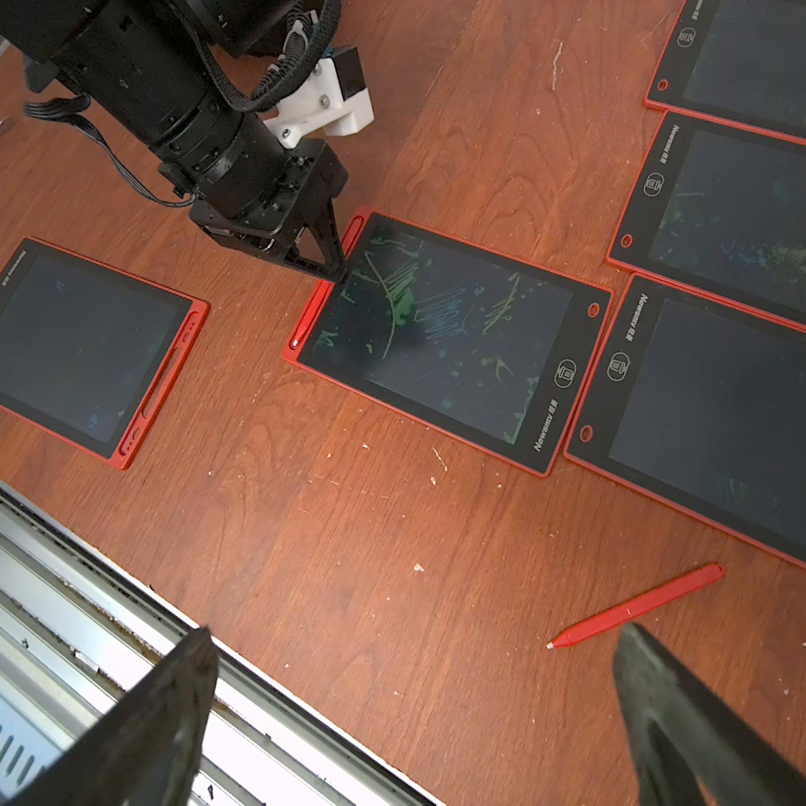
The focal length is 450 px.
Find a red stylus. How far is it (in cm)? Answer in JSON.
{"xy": [706, 575], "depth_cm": 27.8}
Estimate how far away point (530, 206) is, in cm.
36.3
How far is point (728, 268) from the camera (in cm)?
33.1
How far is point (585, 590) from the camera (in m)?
0.287
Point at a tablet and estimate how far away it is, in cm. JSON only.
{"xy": [455, 331], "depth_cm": 34.2}
